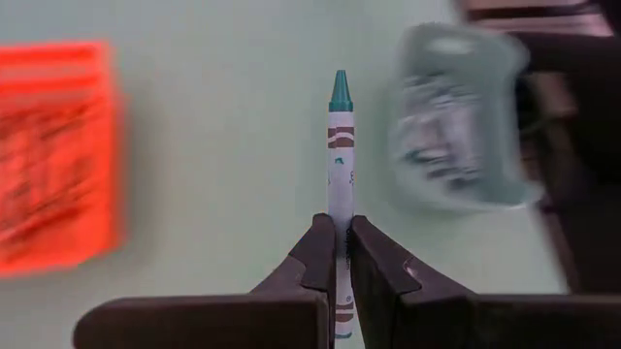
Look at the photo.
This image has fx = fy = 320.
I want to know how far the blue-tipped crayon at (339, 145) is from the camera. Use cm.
9.8 centimeters

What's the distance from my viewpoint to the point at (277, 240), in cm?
24.3 centimeters

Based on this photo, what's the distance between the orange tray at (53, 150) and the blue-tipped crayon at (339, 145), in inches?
9.8 inches

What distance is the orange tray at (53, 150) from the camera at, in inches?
9.3 inches

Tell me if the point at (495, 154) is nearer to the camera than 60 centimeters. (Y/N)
Y

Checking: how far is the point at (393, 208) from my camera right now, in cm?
26.3 centimeters

